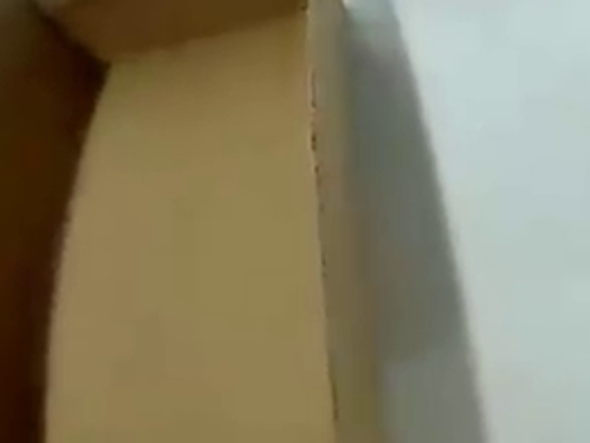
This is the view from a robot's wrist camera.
### What's the range from the camera to the point at x=1, y=405?
Approx. 152mm

### Next, the distance between the point at x=129, y=394 and the open brown cardboard shoe box at x=170, y=310.
Approx. 34mm

### depth from camera for the open brown cardboard shoe box at x=170, y=310
Approx. 166mm

### What's the distance to the point at x=539, y=100 from the camera position?
Approx. 170mm

### Is the point at x=536, y=410 or is the point at x=129, y=394 the farther one from the camera?
The point at x=129, y=394

### What distance separates the point at x=139, y=412 from the camera?
Approx. 152mm

